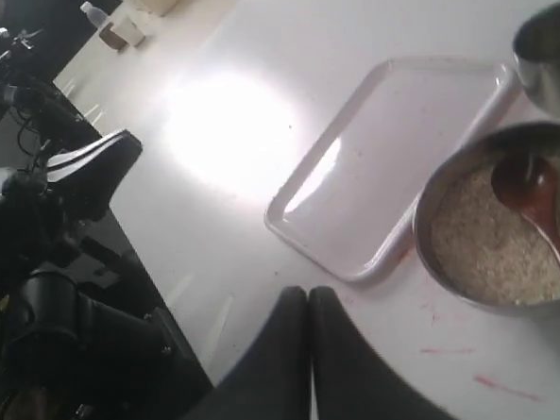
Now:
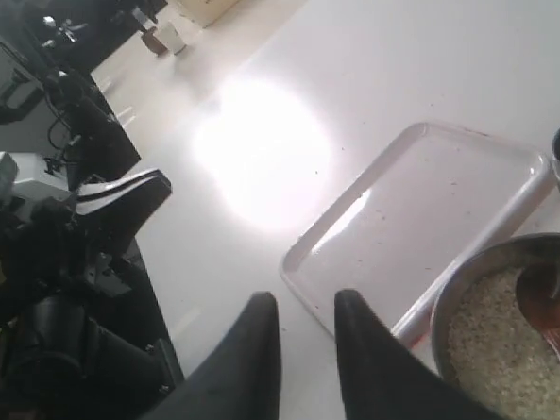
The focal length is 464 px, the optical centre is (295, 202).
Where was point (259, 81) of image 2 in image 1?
[222, 55]
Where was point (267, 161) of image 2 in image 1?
[240, 127]
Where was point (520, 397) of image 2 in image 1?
[506, 274]
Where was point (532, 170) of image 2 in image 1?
[497, 81]
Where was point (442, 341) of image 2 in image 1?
[426, 241]
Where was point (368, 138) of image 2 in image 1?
[336, 85]
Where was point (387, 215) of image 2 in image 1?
[363, 151]
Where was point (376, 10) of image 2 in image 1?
out of view
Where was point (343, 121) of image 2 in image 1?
[310, 75]
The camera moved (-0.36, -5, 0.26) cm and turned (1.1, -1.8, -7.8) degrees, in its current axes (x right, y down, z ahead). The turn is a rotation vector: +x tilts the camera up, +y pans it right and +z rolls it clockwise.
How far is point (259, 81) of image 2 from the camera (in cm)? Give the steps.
In image 1: (222, 55)
Lens distortion: small
Without the rotation = (222, 55) rotated by (-1.1, 1.8, 7.8) degrees = (257, 58)
Shift in y = 58 - 81 = -23 px
Pixels from centre = 58 - 202 = -144 px
Depth = (focal length * move down - pixels from centre * move ahead) / shift = (464 * (-5) - (-144) * 0.26) / (-23) = (-2320 - (-37.44)) / (-23) = -2282.56 / (-23) = 99.2 cm
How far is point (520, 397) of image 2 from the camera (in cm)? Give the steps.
In image 1: (506, 274)
Lens distortion: small
Without the rotation = (506, 274) rotated by (-1.1, 1.8, 7.8) degrees = (512, 314)
Shift in y = 314 - 397 = -83 px
Pixels from centre = 314 - 202 = 112 px
Depth = (focal length * move down - pixels from centre * move ahead) / shift = (464 * (-5) - 112 * 0.26) / (-83) = (-2320 - 29.12) / (-83) = -2349.12 / (-83) = 28.3 cm
